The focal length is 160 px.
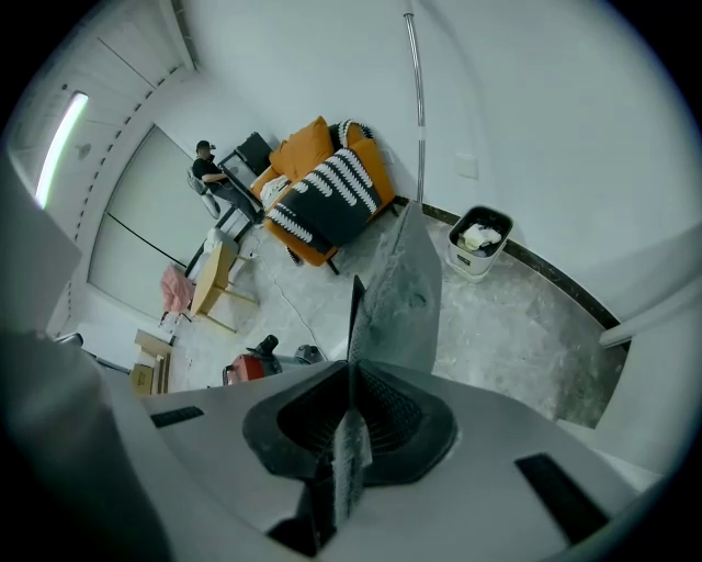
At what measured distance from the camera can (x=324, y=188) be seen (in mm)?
690

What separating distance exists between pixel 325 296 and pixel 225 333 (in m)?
1.37

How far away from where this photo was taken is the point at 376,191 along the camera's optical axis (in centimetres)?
82.7

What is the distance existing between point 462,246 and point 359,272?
58.7 centimetres

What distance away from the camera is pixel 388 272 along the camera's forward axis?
12.6cm

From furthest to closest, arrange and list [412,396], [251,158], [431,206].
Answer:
[251,158], [431,206], [412,396]

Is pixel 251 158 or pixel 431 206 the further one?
pixel 251 158

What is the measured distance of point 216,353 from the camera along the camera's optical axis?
1.44m

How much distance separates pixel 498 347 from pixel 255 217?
3309 millimetres

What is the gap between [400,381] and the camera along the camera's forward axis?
0.07 m

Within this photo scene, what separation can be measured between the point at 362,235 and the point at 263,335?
106.9 cm

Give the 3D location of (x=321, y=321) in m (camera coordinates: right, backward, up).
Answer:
(-0.180, -0.978, -0.241)

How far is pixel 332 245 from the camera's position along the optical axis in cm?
86.8

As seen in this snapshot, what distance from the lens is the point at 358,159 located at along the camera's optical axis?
699 millimetres

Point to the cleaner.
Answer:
(256,368)

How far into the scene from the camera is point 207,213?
2366 mm

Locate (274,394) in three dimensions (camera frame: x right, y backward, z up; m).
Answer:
(-0.034, -0.062, -0.050)

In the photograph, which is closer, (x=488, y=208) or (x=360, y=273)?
(x=488, y=208)
